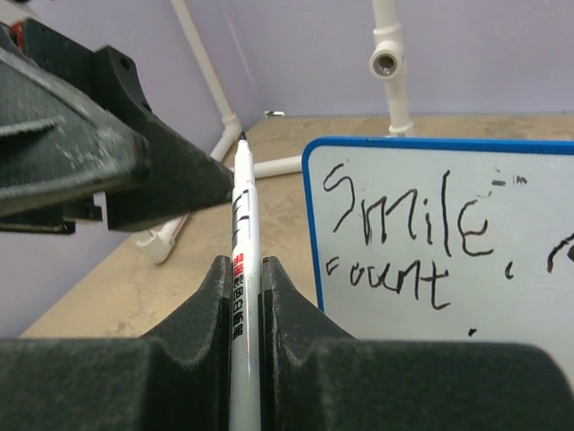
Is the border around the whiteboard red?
No, it's blue.
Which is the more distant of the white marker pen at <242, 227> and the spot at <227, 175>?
spot at <227, 175>
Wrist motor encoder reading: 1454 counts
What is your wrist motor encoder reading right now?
My wrist motor encoder reads 1454 counts.
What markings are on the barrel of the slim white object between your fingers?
Black and red printed lettering.
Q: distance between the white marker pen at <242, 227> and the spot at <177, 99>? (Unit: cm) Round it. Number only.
72
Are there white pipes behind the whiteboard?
Yes, white pipes can be seen behind the board.
